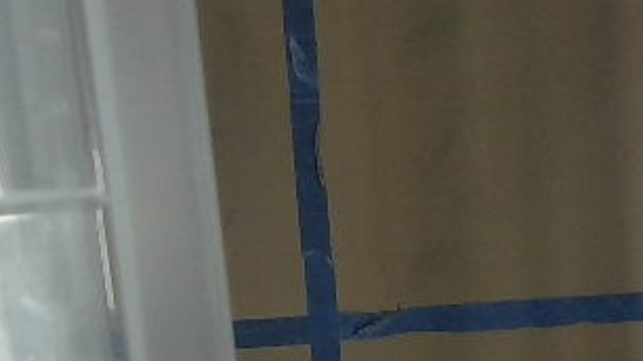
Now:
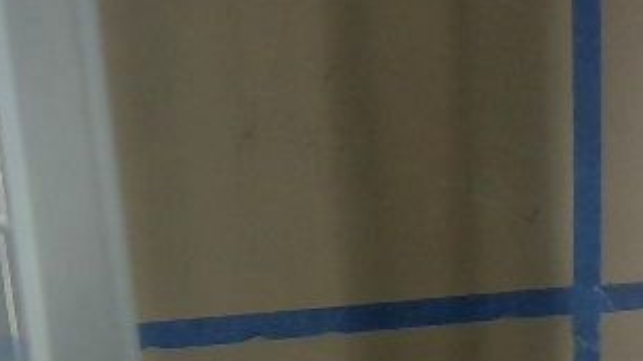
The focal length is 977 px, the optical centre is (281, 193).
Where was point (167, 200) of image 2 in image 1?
[609, 173]
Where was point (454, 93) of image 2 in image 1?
out of view
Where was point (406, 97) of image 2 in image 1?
out of view
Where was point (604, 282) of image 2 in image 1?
out of view
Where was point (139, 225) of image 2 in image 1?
[580, 198]
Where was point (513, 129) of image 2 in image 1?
out of view
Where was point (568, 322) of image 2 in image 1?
out of view
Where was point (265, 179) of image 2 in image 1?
out of view
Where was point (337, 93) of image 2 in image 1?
out of view
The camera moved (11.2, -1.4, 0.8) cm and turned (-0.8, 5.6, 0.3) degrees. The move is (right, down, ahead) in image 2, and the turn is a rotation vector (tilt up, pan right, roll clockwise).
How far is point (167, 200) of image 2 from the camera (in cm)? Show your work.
In image 1: (609, 173)
Lens distortion: small
Without the rotation = (609, 173) rotated by (0.8, -5.6, -0.3) degrees = (506, 159)
Parallax in x = 506 - 167 = 339 px
Pixels from centre = 506 - 281 = 225 px
Depth = (focal length · move right - pixels from centre · move ahead) / parallax = (977 · 11.2 - 225 · 0.8) / 339 = (10942.4 - 180) / 339 = 10762.4 / 339 = 31.7 cm
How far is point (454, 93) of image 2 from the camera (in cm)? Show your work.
In image 1: out of view, so can't triangulate
Depth ≈ 32.2 cm
